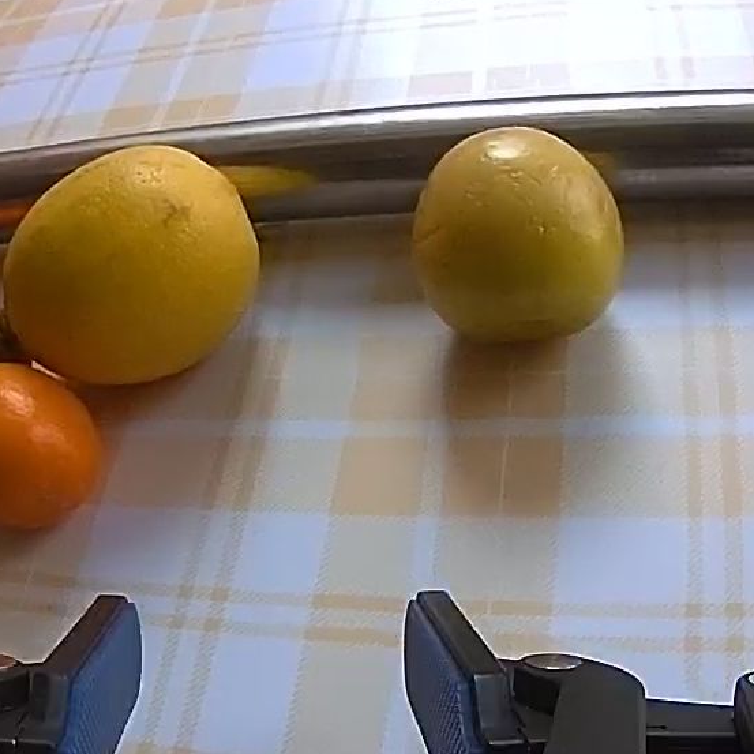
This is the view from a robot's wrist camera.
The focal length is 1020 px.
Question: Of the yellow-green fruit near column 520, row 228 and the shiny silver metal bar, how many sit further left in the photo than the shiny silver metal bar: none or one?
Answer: one

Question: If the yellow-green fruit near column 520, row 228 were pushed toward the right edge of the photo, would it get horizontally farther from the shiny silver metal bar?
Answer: no

